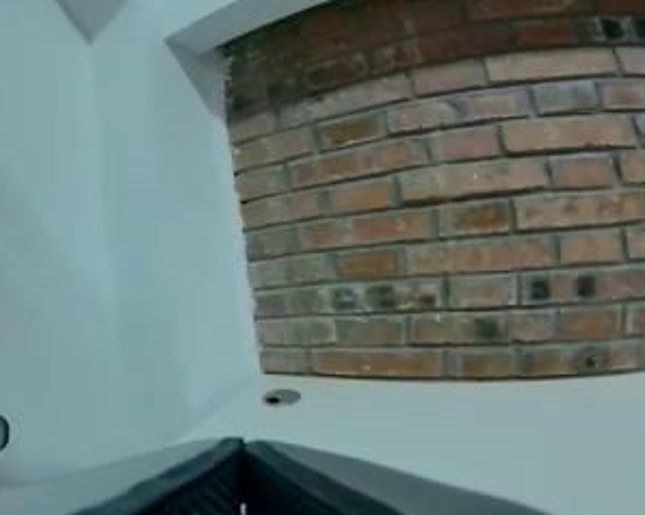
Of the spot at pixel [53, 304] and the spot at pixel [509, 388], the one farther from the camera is the spot at pixel [509, 388].
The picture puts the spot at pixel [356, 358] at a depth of 59.8 cm.
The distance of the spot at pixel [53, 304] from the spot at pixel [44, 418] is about 18.7 cm.
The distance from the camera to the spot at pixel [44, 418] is 34.7 cm.
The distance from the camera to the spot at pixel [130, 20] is 45.4 cm.
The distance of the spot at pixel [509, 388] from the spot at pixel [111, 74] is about 86.6 cm.
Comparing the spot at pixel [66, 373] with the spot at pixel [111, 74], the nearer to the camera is the spot at pixel [66, 373].
